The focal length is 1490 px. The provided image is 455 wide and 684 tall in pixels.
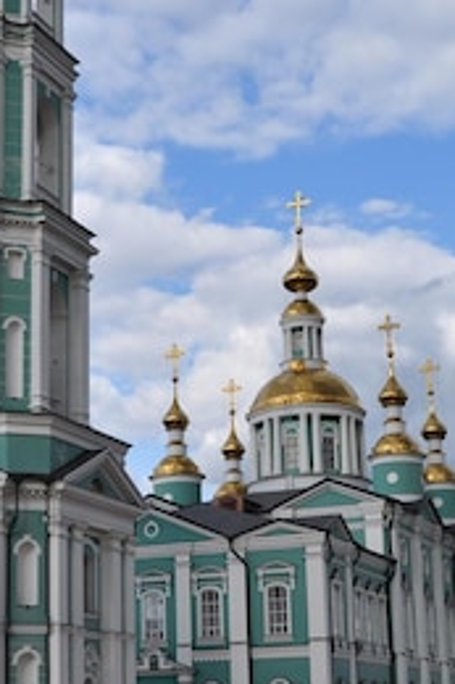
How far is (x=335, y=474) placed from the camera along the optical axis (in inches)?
2624

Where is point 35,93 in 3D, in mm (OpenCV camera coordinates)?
(-5488, -7103, 42315)

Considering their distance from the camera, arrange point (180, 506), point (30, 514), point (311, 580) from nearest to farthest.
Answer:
1. point (30, 514)
2. point (311, 580)
3. point (180, 506)

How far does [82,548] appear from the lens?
40.4m

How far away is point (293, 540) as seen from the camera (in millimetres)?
53367

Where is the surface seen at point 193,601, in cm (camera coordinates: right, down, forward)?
(-125, 944, 5429)

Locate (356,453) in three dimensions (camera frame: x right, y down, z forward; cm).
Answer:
(579, 504, 6752)

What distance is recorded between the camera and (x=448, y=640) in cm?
6908

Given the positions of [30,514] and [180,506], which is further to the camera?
[180,506]

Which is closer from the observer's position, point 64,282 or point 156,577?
point 64,282

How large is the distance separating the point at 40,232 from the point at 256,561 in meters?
18.3

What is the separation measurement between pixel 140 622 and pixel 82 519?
15.8 metres

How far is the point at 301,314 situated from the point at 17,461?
106 feet

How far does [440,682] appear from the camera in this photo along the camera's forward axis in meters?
65.9

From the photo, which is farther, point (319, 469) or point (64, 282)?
point (319, 469)

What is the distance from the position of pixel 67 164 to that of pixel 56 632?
13.9 meters

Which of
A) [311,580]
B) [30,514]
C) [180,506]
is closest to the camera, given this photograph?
[30,514]

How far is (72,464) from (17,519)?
2217mm

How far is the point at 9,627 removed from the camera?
38.1m

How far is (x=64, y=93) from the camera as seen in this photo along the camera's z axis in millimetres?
43787

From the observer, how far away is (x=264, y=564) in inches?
2118

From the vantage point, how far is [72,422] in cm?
4035

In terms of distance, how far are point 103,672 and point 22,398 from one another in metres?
8.00
